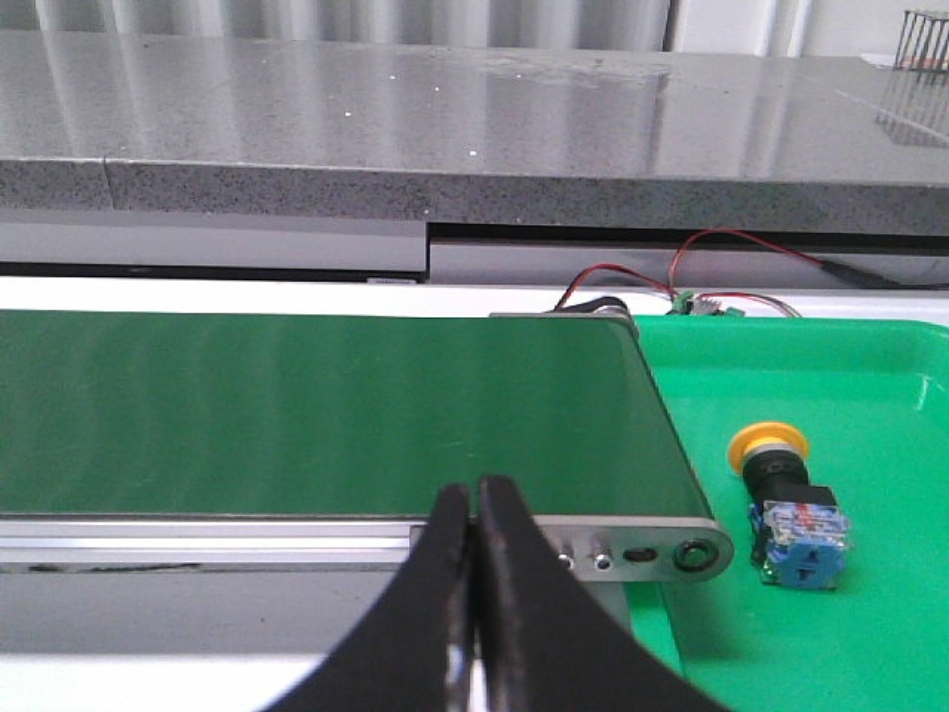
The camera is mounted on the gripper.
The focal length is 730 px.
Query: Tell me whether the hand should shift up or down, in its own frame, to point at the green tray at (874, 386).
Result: Down
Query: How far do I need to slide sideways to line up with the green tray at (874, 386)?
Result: Right 25.1 centimeters
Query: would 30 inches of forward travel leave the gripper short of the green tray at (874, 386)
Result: No
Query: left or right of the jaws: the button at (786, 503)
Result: Right
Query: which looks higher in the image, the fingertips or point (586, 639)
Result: The fingertips
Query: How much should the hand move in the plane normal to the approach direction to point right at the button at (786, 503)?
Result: Right 13.5 centimeters, down 11.1 centimeters
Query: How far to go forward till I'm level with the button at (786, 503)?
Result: 18.1 centimeters
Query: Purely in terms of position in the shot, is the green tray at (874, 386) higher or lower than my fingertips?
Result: Higher
